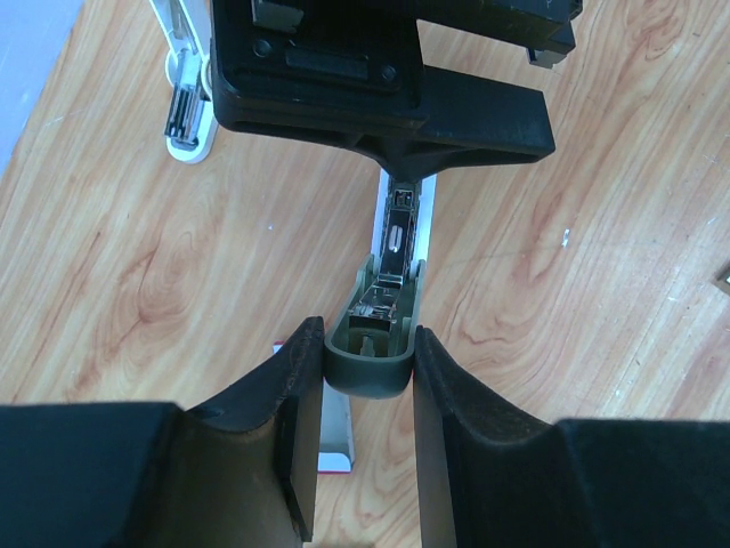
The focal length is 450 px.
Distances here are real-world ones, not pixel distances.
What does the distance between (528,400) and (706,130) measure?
0.521 ft

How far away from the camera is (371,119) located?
106mm

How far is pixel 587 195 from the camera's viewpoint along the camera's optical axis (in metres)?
0.226

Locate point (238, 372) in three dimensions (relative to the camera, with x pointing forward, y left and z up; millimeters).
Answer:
(263, 79, -56)

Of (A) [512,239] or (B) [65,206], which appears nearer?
(A) [512,239]

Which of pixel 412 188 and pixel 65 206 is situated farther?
pixel 65 206

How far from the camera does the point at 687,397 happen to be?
0.211 metres

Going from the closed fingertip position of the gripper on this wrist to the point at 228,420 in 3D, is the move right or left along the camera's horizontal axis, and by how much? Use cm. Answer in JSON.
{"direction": "left", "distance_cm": 2.1}

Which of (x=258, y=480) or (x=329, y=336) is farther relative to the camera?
(x=329, y=336)

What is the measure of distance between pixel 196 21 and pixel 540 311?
239 millimetres

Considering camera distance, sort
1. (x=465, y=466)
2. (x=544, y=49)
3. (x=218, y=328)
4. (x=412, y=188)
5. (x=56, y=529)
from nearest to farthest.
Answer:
(x=56, y=529), (x=465, y=466), (x=544, y=49), (x=412, y=188), (x=218, y=328)

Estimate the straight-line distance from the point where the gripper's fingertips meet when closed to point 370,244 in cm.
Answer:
10.7

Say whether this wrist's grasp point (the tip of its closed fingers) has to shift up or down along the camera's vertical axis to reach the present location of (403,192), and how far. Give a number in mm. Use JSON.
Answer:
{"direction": "up", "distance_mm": 57}

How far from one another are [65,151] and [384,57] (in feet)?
0.949

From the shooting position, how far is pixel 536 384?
0.226 meters

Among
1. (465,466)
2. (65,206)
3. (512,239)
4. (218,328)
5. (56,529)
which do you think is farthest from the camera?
(65,206)

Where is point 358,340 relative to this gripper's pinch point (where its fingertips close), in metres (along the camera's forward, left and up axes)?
(-0.008, 0.003, -0.001)

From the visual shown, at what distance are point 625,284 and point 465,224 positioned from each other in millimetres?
84

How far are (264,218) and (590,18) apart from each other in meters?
0.208

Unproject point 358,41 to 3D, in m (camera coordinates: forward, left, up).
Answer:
(0.104, 0.003, 0.056)

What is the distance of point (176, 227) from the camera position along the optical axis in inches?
10.96

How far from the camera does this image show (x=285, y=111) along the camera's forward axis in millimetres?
99

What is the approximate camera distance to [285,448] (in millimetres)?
68

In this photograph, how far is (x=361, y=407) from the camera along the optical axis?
246 mm

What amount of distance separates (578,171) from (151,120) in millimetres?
261

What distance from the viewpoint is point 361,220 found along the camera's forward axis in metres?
0.252

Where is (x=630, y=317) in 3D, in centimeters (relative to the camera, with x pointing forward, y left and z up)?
(21.8, -12.8, -2.0)
